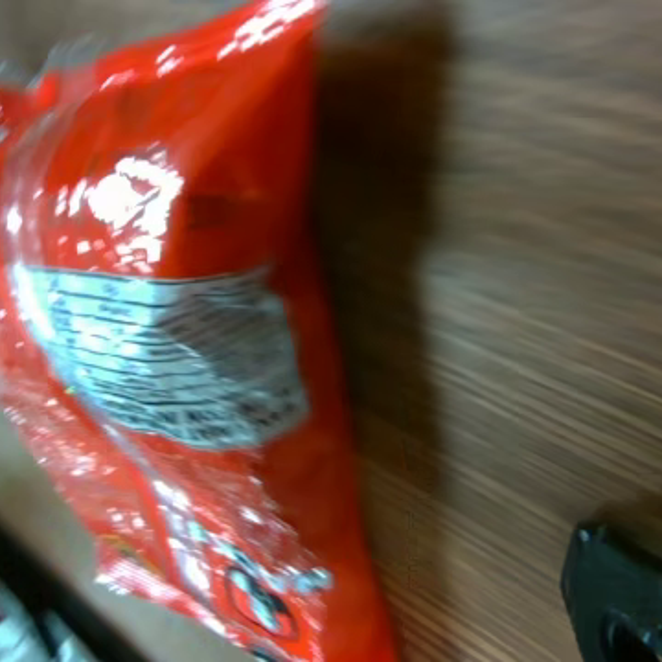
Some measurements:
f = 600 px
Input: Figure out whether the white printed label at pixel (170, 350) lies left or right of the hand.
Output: left
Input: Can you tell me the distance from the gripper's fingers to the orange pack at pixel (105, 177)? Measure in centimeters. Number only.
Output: 6.2
